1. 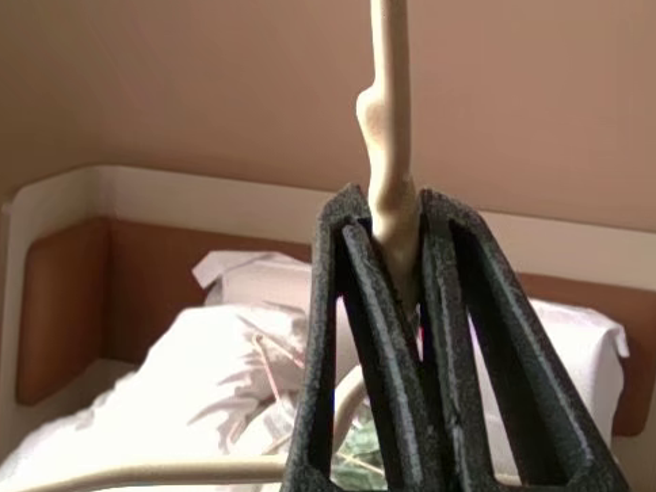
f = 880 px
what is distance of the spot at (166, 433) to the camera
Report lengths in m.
1.0 m
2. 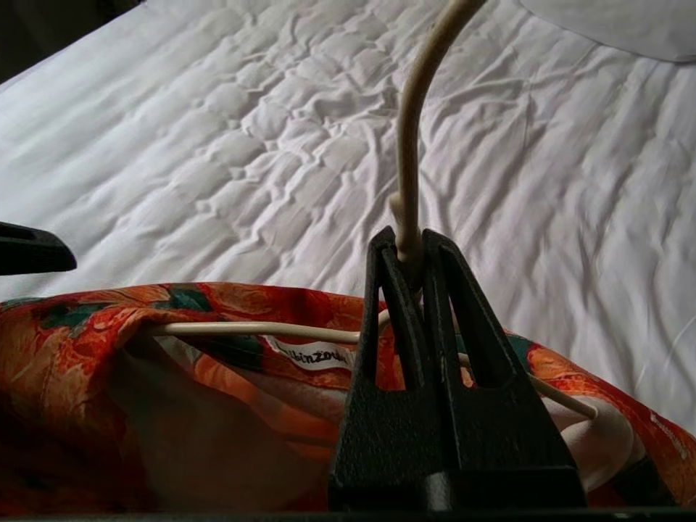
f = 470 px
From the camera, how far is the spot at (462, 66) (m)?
0.7 m
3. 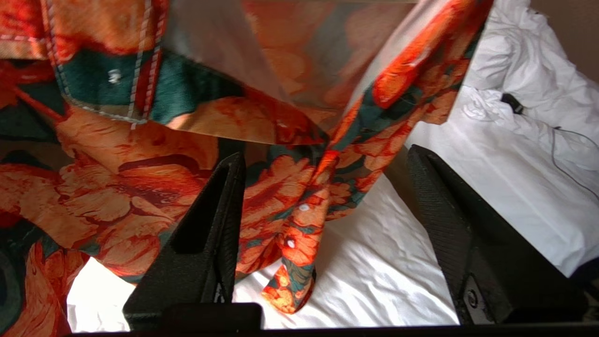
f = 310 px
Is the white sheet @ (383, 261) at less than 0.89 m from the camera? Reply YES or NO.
YES
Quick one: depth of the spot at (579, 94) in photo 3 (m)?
1.2 m
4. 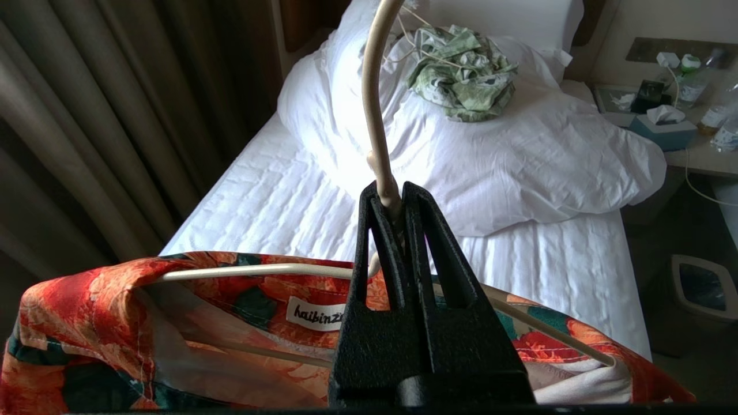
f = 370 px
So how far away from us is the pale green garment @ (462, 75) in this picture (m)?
0.9 m
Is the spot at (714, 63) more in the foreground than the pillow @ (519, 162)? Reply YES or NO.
NO
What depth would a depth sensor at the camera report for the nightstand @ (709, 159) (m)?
1.3 m
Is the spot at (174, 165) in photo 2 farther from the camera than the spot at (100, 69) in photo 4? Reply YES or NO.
NO
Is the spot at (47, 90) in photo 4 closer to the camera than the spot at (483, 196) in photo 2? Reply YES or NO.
NO
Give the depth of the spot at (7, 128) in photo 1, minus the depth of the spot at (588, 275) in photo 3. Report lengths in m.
0.7 m
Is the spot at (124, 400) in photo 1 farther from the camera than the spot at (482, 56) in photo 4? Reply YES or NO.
YES
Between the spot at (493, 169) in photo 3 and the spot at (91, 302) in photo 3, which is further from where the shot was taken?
the spot at (493, 169) in photo 3
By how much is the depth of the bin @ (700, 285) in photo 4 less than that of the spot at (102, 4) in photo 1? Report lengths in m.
0.5 m
